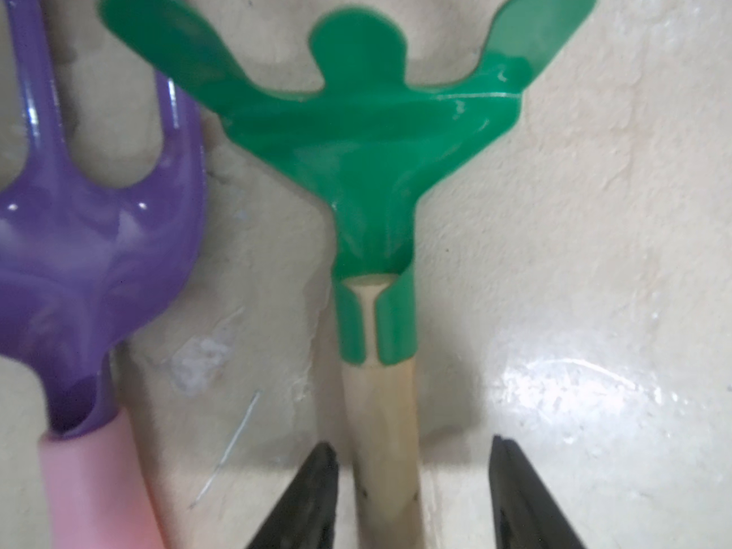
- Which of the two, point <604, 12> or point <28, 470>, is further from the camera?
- point <28, 470>
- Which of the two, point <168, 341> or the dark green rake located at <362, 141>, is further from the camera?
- point <168, 341>
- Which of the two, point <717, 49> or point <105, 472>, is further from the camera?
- point <105, 472>
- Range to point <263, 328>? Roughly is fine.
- 107 millimetres
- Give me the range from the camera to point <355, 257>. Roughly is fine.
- 88 millimetres
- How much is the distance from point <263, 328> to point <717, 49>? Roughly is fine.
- 131 millimetres
